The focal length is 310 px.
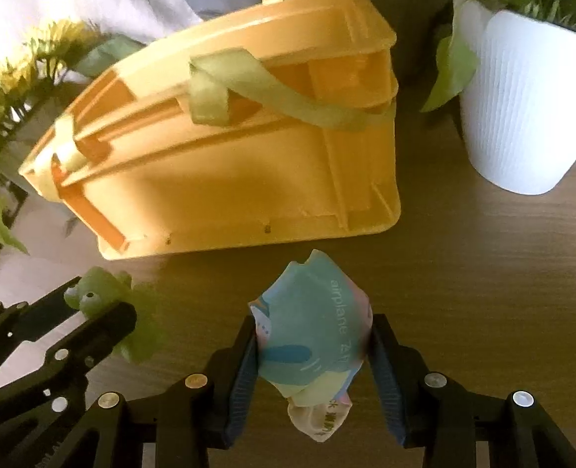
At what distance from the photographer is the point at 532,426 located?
45 mm

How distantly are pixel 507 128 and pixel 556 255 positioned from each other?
0.105 m

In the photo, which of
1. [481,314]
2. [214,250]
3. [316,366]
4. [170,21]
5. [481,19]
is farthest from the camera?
[170,21]

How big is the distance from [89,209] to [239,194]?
0.467 ft

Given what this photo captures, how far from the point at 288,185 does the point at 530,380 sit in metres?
0.206

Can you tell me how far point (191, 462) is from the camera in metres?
0.047

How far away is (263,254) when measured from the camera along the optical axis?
0.239 metres

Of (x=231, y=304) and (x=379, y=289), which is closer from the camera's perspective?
(x=379, y=289)

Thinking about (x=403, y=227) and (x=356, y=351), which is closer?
(x=356, y=351)

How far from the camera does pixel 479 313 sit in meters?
0.167

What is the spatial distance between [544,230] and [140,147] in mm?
297

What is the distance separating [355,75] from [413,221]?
13.5 cm

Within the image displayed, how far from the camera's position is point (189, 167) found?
0.187 meters

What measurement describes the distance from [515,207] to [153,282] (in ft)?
1.043

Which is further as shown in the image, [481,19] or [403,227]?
[403,227]

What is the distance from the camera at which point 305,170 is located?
18.8 cm

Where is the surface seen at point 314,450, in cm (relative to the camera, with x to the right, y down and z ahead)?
(1.3, 12.9, 14.9)

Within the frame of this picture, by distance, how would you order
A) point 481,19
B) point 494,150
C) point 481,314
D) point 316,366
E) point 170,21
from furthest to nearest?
1. point 170,21
2. point 494,150
3. point 481,314
4. point 481,19
5. point 316,366

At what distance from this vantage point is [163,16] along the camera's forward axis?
0.297 meters

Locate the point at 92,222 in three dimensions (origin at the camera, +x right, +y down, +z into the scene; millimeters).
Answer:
(-174, -11, 232)

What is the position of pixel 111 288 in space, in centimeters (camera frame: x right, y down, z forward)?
(-9.0, 2.7, 13.6)

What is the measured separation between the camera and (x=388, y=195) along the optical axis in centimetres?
20.8

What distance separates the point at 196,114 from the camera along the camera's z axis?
134 millimetres
